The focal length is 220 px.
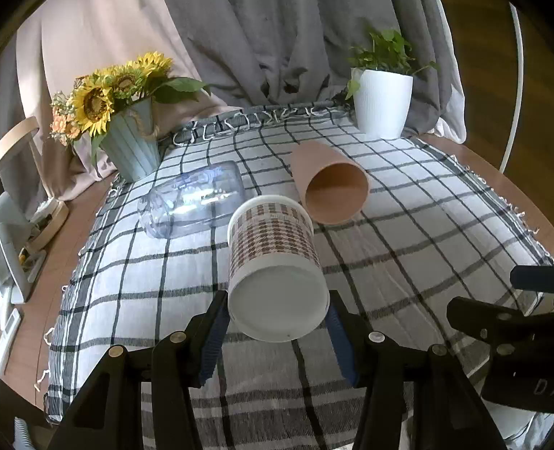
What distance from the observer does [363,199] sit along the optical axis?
229mm

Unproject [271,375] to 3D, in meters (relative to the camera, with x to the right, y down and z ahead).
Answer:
(-0.004, 0.107, 0.133)

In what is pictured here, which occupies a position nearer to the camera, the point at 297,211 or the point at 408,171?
the point at 297,211

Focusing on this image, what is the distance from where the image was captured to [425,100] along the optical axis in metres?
0.41

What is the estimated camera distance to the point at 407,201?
259 millimetres

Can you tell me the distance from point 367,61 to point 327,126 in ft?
0.65

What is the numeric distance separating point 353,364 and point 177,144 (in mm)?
582

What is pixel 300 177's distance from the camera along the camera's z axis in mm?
229

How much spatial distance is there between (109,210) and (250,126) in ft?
1.26

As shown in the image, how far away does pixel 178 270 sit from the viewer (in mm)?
217

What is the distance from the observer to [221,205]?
0.23 m

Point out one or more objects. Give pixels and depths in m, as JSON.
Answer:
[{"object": "peach cup", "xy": [330, 189], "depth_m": 0.270}, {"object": "checked tablecloth", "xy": [424, 247], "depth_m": 0.200}]

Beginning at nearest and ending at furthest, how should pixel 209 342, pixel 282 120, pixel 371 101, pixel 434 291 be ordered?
pixel 209 342 < pixel 434 291 < pixel 371 101 < pixel 282 120

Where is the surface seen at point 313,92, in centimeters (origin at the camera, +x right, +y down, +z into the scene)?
(9.4, -34.7, 50.1)

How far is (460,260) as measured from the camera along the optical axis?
179 mm

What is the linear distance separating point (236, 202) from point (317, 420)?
0.701ft

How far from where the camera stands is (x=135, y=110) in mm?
317

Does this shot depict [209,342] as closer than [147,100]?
Yes
